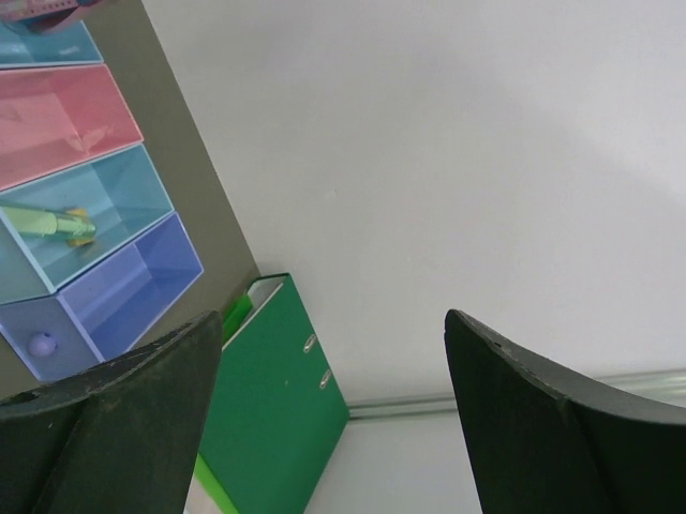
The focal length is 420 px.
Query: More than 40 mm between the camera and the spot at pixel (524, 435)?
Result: Yep
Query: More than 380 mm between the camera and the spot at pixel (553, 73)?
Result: Yep
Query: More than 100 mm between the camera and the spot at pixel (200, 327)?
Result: Yep
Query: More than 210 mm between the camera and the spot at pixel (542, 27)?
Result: Yep
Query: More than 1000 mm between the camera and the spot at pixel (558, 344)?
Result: Nope
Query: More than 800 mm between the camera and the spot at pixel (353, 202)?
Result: Nope
